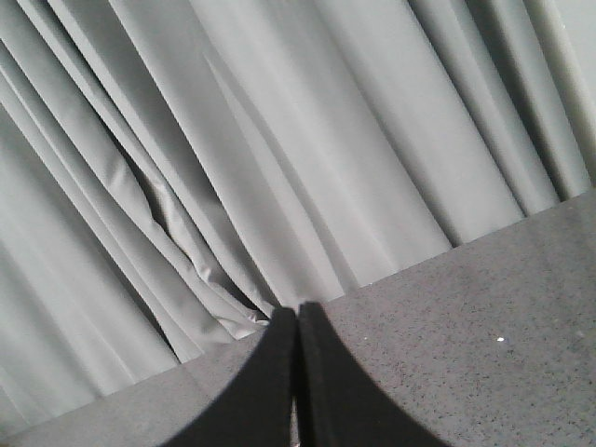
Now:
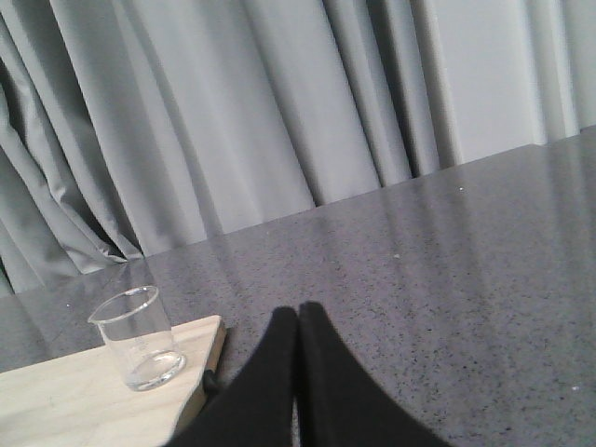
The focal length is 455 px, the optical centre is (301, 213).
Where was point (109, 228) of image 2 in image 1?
[253, 297]
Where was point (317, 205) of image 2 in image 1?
[454, 246]
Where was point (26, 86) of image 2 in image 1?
[161, 184]
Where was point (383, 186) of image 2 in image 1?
[527, 216]
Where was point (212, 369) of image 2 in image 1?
out of view
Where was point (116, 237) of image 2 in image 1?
[261, 304]
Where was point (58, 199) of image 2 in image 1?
[205, 279]
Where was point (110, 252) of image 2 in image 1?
[257, 318]
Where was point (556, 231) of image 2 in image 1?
out of view
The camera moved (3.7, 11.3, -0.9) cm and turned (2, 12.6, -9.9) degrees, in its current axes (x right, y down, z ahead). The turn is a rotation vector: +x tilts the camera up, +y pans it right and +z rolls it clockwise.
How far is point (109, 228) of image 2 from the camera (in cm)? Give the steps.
In image 1: (253, 297)
Lens distortion: small
Without the rotation = (253, 297) rotated by (-2, -12.6, 9.9) degrees = (131, 299)
Parallax in y = 299 − 228 = 71 px
Pixels from centre = 299 − 213 = 86 px
Depth = (focal length × move down − pixels from centre × move ahead) ÷ parallax = (455 × 11.3 − 86 × (-0.9)) ÷ 71 = (5141.5 − (-77.4)) ÷ 71 = 5218.9 ÷ 71 = 73.5 cm
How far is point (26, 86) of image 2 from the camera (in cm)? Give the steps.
In image 1: (161, 184)
Lens distortion: small
Without the rotation = (161, 184) rotated by (-2, -12.6, 9.9) degrees = (49, 163)
Parallax in y = 163 − 86 = 77 px
Pixels from centre = 163 − 213 = -50 px
Depth = (focal length × move down − pixels from centre × move ahead) ÷ parallax = (455 × 11.3 − (-50) × (-0.9)) ÷ 77 = (5141.5 − 45) ÷ 77 = 5096.5 ÷ 77 = 66.2 cm
